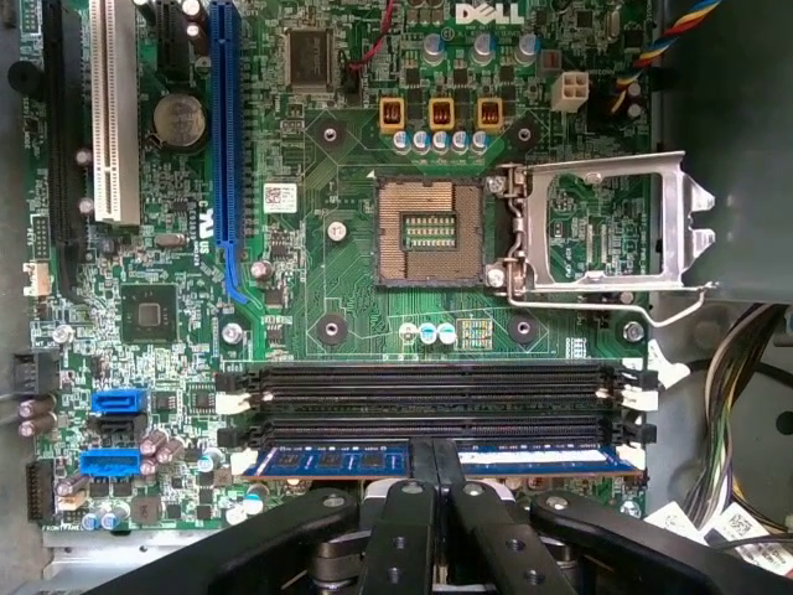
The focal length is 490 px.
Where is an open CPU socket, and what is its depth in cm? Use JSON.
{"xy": [433, 228], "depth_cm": 19.0}
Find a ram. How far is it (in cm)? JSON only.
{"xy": [545, 458], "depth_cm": 17.6}
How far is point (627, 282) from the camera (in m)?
0.172
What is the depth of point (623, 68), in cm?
18.8
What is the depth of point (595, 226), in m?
0.191
